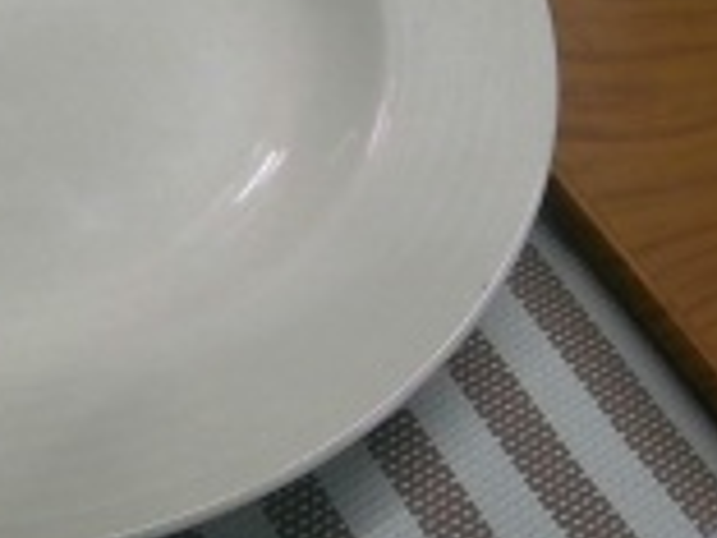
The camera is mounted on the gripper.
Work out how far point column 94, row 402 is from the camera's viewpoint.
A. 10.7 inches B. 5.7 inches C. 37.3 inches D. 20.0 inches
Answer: B.
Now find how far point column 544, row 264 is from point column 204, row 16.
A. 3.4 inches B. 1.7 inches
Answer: A.
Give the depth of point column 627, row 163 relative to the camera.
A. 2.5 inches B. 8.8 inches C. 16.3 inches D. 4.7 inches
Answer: B.
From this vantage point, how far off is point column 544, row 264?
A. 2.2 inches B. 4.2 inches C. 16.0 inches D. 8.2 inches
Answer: D.
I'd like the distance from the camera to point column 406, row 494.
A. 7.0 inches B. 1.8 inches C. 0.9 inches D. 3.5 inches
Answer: A.
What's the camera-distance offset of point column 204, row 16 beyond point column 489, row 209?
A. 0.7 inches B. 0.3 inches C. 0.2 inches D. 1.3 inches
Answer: D.
